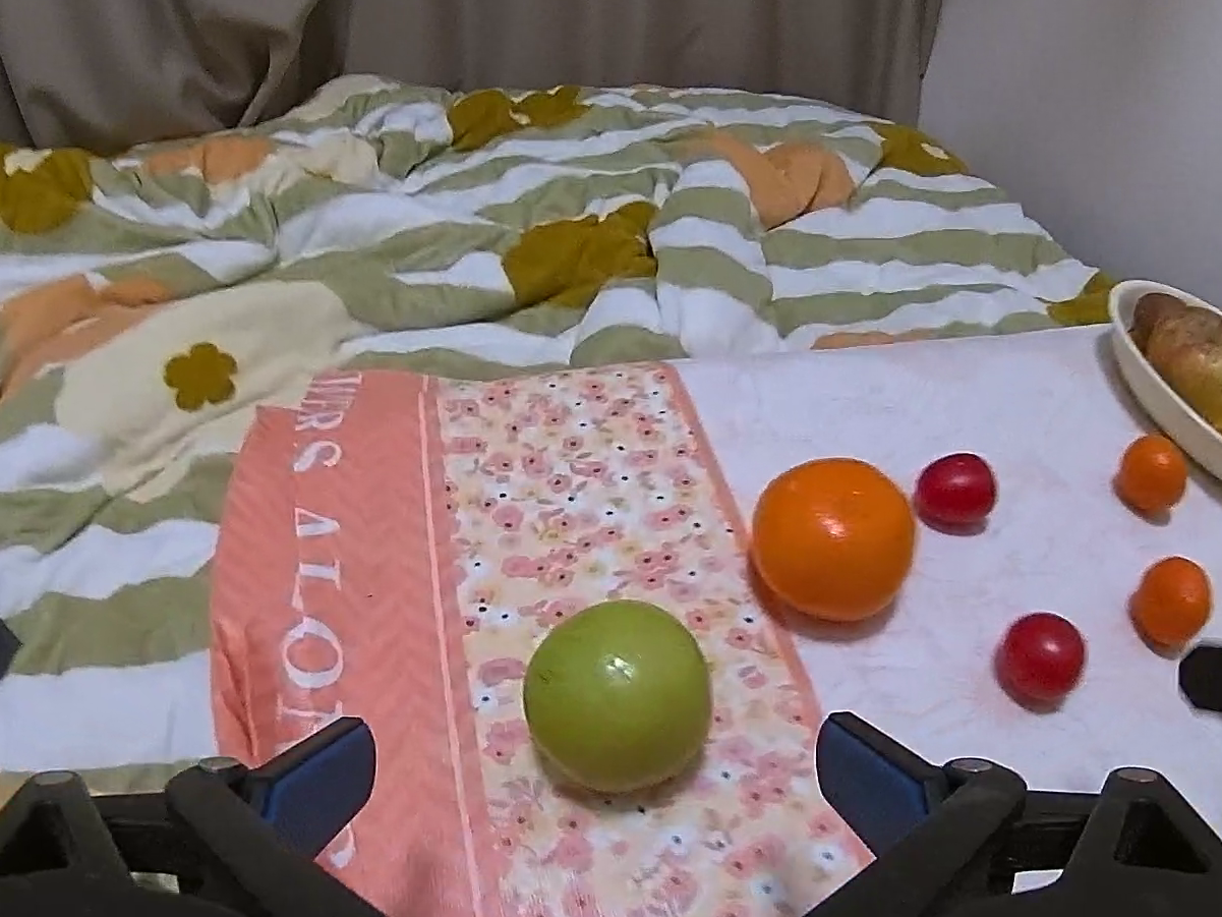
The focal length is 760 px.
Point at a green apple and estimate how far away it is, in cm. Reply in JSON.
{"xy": [614, 696], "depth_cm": 18.9}
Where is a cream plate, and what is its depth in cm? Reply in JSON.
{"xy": [1219, 457], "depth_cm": 29.7}
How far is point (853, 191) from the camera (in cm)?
88.3
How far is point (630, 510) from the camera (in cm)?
28.6
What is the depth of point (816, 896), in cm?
19.6
